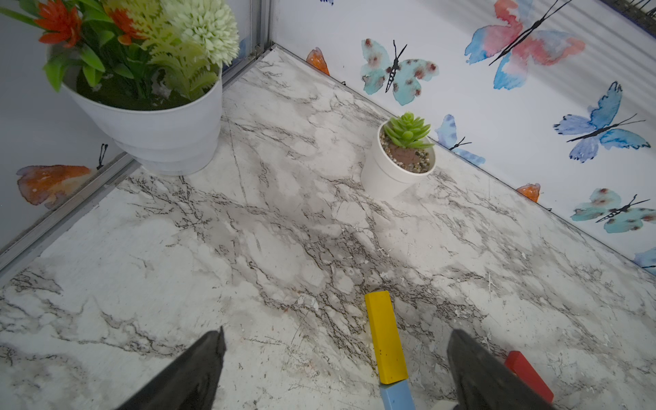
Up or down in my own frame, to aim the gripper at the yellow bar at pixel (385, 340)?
Go down.
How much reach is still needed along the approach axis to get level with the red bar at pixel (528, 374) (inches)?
Something like 4.5 inches.
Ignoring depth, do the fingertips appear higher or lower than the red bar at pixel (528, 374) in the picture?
The fingertips are higher in the picture.
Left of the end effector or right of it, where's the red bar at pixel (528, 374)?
Easy: right.
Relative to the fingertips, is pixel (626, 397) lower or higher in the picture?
In the picture, pixel (626, 397) appears lower than the fingertips.
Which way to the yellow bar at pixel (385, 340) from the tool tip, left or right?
The answer is right.
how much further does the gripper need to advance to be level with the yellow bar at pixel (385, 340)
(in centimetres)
11.2 centimetres ahead.
